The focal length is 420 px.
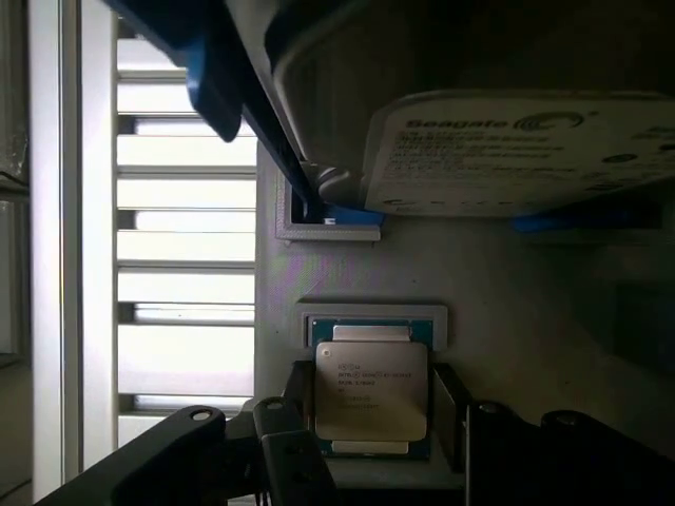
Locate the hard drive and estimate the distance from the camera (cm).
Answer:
(506, 148), 6.5 cm

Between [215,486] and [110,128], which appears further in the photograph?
[110,128]

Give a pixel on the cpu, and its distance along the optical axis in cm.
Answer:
[371,381], 15.0 cm

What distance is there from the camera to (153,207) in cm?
17.6

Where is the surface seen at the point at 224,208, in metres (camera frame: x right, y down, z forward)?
(-0.047, -0.021, 0.174)

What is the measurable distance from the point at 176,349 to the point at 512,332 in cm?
13.9

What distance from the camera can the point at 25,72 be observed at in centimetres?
17.4

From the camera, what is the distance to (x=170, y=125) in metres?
0.175

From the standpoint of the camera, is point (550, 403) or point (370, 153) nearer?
point (370, 153)

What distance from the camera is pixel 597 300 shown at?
0.162m

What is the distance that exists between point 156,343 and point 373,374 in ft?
0.311

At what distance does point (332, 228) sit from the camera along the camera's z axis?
13.0 centimetres

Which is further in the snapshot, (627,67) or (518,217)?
(518,217)

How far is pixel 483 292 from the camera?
0.538ft

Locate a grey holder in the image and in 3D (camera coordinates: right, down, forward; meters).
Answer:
(369, 313), at (0.012, 0.021, 0.157)

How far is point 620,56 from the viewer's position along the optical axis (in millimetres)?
39

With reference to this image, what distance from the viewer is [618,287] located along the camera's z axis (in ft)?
0.529

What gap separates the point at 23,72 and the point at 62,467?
0.559 feet

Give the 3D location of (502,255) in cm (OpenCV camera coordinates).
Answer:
(6.6, -0.1, 16.3)

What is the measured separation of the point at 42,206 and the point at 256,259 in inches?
3.79
